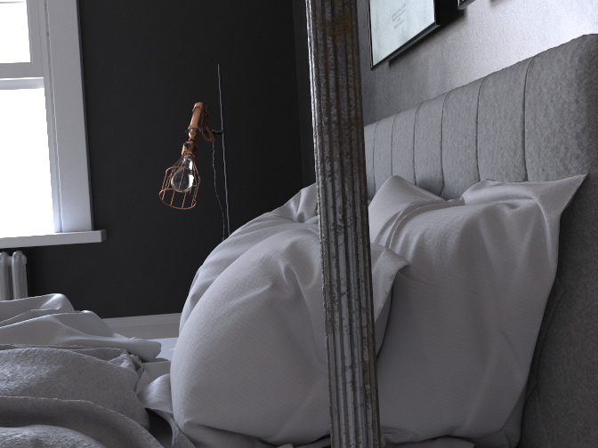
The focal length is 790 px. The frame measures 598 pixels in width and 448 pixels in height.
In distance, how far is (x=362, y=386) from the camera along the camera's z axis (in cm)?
52

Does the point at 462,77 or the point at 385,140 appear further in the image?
the point at 385,140

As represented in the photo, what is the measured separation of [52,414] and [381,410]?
62 centimetres

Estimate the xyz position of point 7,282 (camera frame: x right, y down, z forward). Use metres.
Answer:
(-1.78, 0.36, 4.79)

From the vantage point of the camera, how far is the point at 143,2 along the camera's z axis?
202 inches

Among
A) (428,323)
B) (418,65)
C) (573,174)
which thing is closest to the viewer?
(573,174)

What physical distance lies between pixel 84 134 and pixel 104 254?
791 mm

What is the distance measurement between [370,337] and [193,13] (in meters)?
4.93

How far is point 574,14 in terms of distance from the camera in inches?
60.9

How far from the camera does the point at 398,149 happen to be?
2244 millimetres

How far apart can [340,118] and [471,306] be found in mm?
930

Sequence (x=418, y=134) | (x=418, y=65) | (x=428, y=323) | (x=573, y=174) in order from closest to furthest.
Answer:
(x=573, y=174), (x=428, y=323), (x=418, y=134), (x=418, y=65)

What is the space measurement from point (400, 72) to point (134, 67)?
2.78 m

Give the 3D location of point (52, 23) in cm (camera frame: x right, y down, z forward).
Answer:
(-155, -126, 491)

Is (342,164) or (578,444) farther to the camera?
(578,444)

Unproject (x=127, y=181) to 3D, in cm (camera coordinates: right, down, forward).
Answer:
(-112, -28, 514)

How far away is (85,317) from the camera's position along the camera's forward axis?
2267mm

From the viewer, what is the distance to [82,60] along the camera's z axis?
5042mm

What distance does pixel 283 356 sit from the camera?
4.61 ft

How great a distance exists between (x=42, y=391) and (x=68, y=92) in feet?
11.9

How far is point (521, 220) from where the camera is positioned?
1307 mm

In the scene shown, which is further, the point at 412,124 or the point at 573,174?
the point at 412,124

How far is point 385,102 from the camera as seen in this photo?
301 cm
